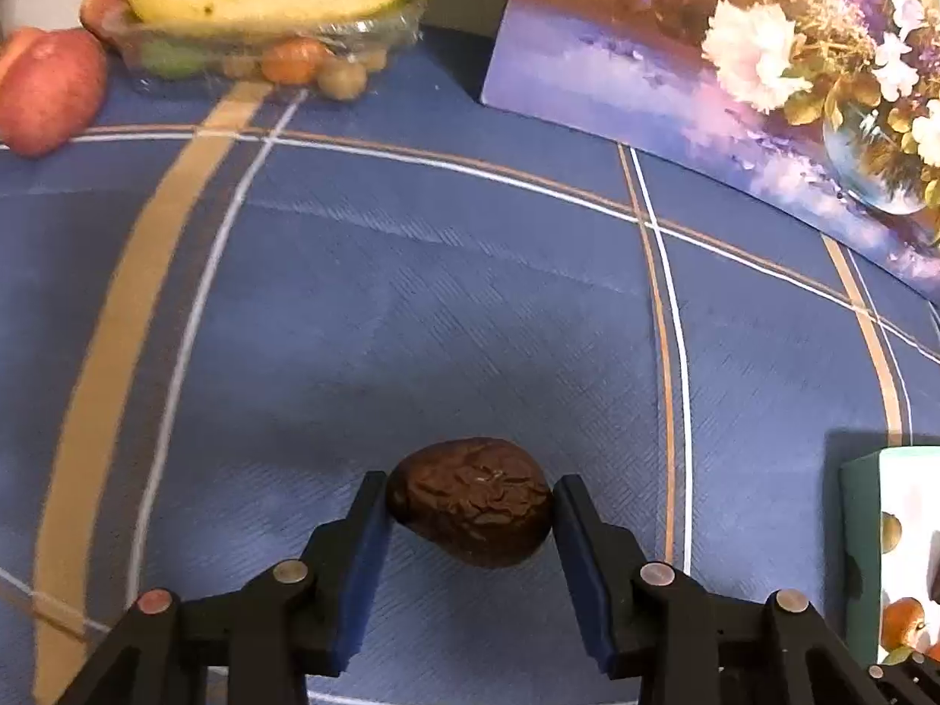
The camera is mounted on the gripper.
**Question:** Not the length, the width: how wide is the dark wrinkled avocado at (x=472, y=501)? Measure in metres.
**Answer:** roughly 0.039m

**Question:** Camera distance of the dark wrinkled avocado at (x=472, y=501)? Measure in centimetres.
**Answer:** roughly 10.5cm

